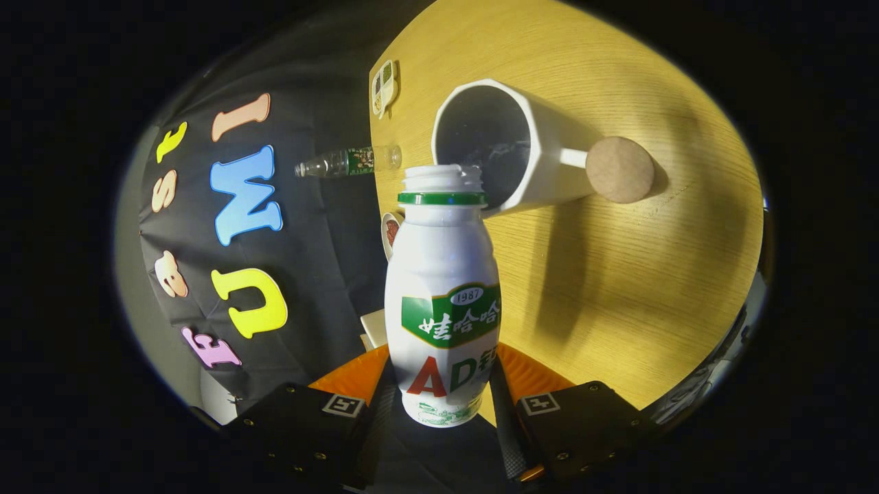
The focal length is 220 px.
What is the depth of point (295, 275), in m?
0.648
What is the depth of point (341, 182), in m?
0.661
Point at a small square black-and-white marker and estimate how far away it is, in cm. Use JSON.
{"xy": [343, 405], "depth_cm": 6.2}
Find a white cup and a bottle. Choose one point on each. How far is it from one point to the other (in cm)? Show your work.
White cup: pixel (468, 114), depth: about 11.0 cm
Bottle: pixel (441, 282), depth: about 8.2 cm
Gap in the image plane: about 11.0 cm
Depth gap = 11.0 - 8.2 = 2.8 cm
Distance = sqrt(gap in the image plane^2 + depth gap^2) = sqrt(11.0^2 + 2.8^2) = 11.4 cm
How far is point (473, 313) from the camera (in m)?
0.089
